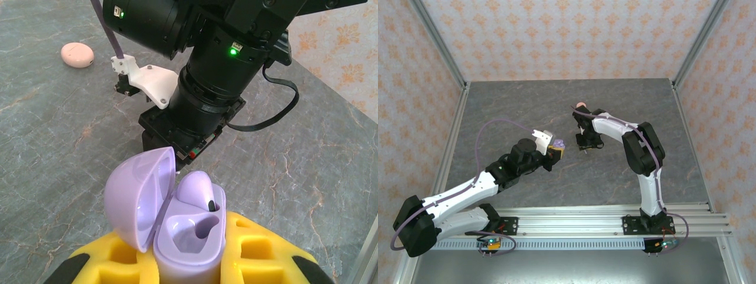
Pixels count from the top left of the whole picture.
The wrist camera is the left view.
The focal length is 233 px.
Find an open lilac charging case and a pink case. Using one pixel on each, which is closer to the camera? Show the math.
Open lilac charging case: pixel (190, 233), depth ≈ 7.2 cm
Pink case: pixel (77, 55), depth ≈ 37.0 cm
Depths: 7.2 < 37.0
Closer: open lilac charging case
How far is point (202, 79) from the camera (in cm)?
19.1
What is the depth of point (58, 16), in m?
0.448
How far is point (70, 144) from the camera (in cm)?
29.9
